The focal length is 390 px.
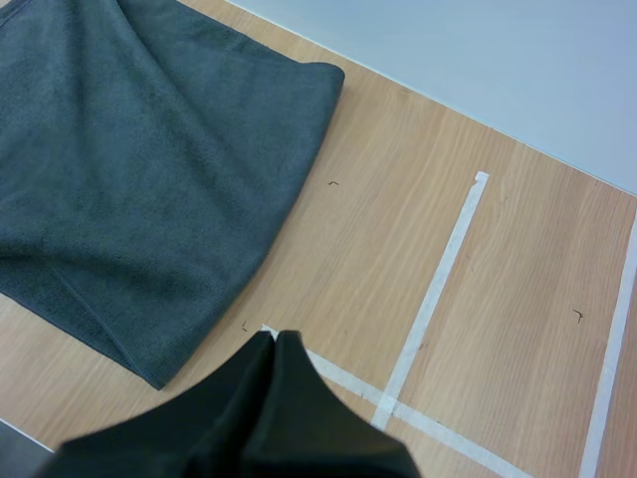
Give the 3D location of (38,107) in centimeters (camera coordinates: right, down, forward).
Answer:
(-27.3, -13.0, 37.0)

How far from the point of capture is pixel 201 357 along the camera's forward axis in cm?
30.9

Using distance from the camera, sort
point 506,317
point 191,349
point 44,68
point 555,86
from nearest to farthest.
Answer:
point 191,349
point 506,317
point 44,68
point 555,86

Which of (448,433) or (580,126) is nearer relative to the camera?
(448,433)

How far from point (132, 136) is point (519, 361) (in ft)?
1.331

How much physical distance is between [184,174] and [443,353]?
28.0 centimetres

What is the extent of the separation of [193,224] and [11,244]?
150mm

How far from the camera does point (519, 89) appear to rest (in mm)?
429

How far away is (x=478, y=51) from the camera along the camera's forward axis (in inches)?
17.44

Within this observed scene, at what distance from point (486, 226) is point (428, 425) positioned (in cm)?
18.9

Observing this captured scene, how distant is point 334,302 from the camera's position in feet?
1.097

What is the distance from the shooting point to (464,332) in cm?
33.5

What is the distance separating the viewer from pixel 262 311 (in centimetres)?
32.7

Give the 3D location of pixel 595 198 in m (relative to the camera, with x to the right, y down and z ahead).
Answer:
(0.281, -0.044, 0.394)

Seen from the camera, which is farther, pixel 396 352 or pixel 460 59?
pixel 460 59

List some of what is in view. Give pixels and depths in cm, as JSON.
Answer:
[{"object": "towel", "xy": [139, 169], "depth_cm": 35.5}]

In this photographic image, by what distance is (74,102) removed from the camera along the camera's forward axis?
0.374 meters

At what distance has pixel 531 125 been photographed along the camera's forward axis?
412 mm
